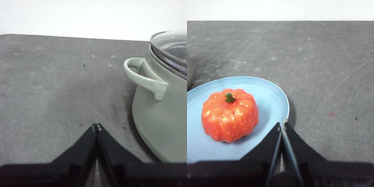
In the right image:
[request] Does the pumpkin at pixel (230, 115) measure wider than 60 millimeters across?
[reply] Yes
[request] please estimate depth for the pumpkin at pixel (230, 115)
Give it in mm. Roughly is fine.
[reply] 226 millimeters
